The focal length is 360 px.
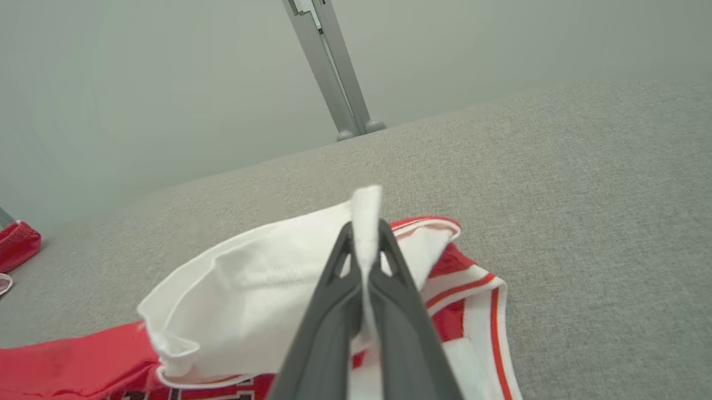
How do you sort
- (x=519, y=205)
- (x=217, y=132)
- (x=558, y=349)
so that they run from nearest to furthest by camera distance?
(x=558, y=349)
(x=519, y=205)
(x=217, y=132)

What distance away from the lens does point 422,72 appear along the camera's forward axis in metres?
0.66

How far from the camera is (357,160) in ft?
1.21

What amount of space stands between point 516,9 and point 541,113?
0.34 m

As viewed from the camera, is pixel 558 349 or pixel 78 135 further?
pixel 78 135

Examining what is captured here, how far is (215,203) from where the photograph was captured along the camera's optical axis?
388 mm

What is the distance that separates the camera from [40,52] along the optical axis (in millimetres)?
619

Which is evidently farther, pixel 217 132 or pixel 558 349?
pixel 217 132

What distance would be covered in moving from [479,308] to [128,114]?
760 mm

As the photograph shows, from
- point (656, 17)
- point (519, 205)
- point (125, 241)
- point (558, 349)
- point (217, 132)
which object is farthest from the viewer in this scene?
point (217, 132)

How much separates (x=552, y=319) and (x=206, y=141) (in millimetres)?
727

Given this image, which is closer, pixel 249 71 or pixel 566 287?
pixel 566 287

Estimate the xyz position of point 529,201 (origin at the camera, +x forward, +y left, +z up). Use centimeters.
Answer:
(25.0, -11.9, -0.1)

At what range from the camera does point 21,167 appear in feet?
2.50

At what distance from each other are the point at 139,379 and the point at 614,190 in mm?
310

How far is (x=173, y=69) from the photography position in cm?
66.1

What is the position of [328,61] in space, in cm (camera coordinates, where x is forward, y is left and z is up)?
(65.7, 4.8, 25.1)

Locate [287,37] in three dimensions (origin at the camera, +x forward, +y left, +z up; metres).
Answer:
(0.638, 0.120, 0.286)

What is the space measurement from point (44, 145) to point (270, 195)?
68.3cm

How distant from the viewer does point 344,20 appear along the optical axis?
24.11 inches

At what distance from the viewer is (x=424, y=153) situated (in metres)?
0.34

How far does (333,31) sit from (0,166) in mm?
777

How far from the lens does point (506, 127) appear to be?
335 mm
